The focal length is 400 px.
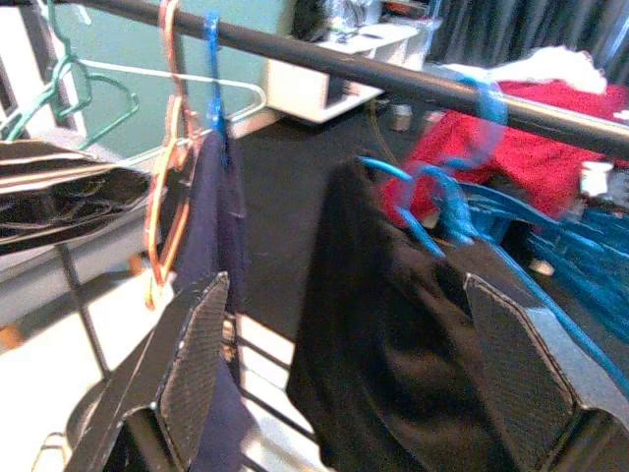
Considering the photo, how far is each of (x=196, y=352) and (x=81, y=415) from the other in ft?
3.204

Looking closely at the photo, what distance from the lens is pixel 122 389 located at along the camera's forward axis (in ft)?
0.238

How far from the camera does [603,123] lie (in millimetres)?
215

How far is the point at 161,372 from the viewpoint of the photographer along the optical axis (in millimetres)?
74

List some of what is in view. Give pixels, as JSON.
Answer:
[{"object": "blue hanger", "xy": [456, 207]}]

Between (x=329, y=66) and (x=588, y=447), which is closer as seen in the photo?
(x=588, y=447)

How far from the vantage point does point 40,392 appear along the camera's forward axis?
2.944ft

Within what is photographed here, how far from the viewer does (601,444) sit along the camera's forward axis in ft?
0.230

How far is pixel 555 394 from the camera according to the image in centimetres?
7.2

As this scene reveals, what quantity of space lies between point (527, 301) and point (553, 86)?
1551mm

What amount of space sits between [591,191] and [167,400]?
1246 millimetres

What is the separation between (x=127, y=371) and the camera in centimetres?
7.6

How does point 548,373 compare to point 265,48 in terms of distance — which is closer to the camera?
point 548,373

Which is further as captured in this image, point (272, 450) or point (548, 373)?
point (272, 450)

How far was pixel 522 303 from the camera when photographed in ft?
0.287

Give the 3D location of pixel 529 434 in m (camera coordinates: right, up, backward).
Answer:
(0.042, -0.039, -0.080)

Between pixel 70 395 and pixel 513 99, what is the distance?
3.383ft

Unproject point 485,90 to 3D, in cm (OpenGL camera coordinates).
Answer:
(9.8, 8.2, -23.2)
